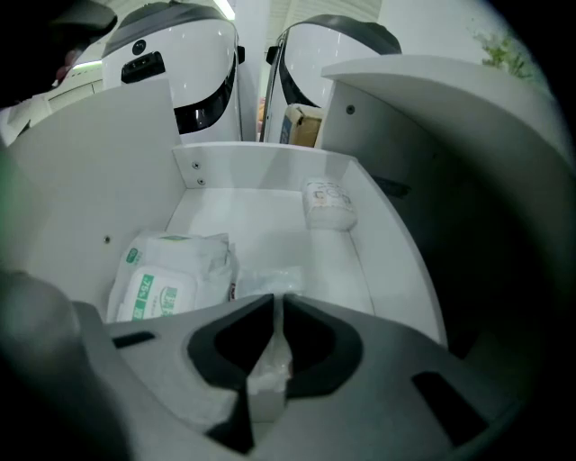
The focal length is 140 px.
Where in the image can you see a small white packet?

[328, 203]

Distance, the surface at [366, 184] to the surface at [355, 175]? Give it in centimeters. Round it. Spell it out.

Three centimetres.

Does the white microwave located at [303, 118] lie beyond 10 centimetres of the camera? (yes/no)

Not found.

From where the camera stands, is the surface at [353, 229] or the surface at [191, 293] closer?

The surface at [191, 293].

